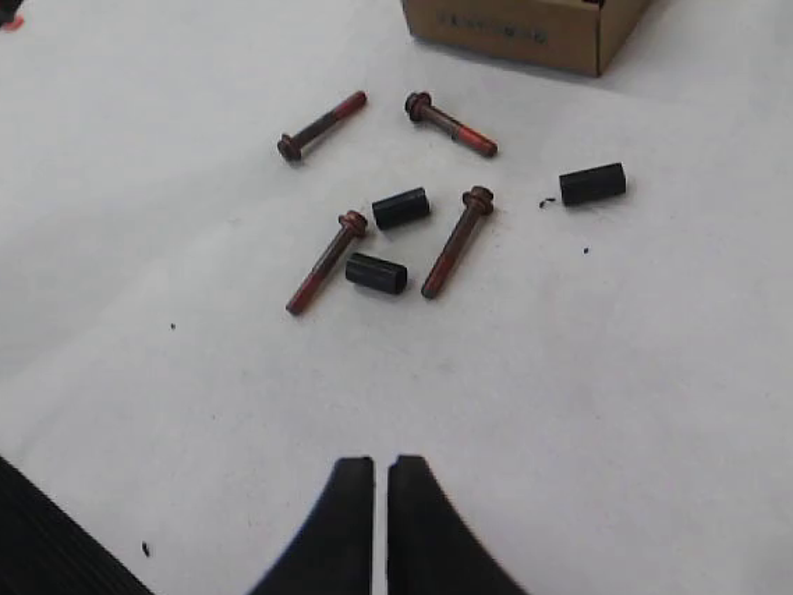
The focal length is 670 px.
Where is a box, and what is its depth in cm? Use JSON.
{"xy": [574, 35], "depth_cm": 42.6}
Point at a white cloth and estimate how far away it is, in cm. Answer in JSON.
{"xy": [606, 404], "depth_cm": 33.4}
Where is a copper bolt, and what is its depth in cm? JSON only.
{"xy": [420, 110], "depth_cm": 46.0}
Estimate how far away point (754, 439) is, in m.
0.307
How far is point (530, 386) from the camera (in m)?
0.350
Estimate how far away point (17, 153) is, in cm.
59.1
